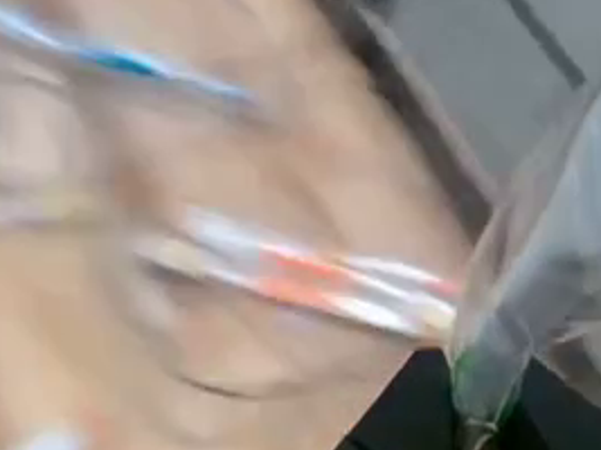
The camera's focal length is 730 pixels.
the wrapped toothbrush at <476, 363> or the spot at pixel <183, 275> nearer camera = the wrapped toothbrush at <476, 363>
farther of the spot at pixel <149, 187> and the spot at pixel <16, 331> = the spot at pixel <149, 187>
additional distance the spot at pixel <478, 203> beyond the spot at pixel <145, 302> = 3.9in
the spot at pixel <57, 392> depth from viewpoint = 15.6in
3D dist the wrapped toothbrush at <476, 363> to the spot at pixel <16, 331> = 14.2in
measured depth of the spot at pixel <48, 435> = 15.0in
